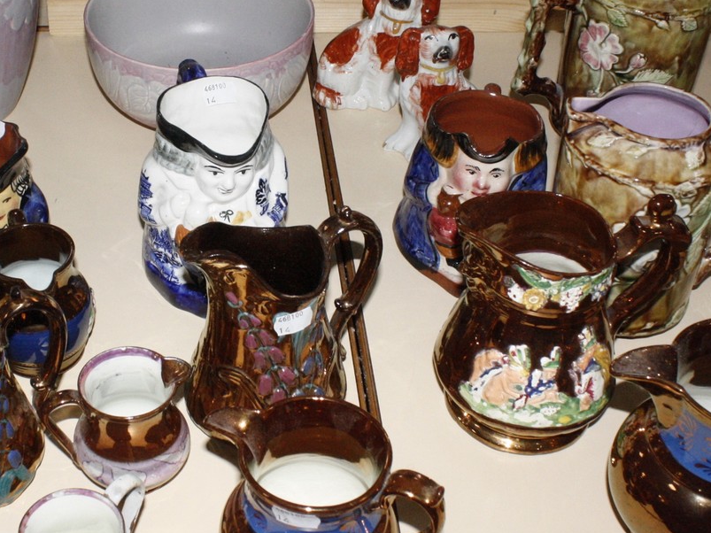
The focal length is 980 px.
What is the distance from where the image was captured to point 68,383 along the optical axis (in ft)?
3.82

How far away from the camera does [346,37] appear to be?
1.55 meters

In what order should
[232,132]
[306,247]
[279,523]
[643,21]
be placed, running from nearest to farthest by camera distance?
[279,523]
[306,247]
[232,132]
[643,21]

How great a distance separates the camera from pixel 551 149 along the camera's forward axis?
5.23ft

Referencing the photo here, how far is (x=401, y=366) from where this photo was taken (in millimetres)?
1244

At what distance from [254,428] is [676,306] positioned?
2.06 ft

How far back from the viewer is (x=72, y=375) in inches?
46.3

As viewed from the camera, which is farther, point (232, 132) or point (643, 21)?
point (643, 21)

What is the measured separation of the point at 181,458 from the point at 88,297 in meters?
0.24

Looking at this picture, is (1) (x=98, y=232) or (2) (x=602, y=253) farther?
(1) (x=98, y=232)

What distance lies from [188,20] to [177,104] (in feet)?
1.67

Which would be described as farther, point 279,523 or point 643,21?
point 643,21

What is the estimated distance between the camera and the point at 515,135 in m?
1.31

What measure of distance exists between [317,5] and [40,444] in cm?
105

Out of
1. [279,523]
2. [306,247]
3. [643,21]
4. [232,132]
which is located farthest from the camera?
[643,21]

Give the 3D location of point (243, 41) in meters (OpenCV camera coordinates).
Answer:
(-0.19, -0.40, 1.69)

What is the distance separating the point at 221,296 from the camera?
998mm

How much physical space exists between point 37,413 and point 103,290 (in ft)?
0.98

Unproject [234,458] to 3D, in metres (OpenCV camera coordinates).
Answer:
(-0.14, 0.21, 1.10)

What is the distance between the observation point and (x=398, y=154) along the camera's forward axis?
156 cm

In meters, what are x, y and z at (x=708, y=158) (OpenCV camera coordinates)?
(0.40, -0.13, 1.18)

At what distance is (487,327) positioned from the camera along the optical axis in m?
1.07

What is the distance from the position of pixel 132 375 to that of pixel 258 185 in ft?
0.88
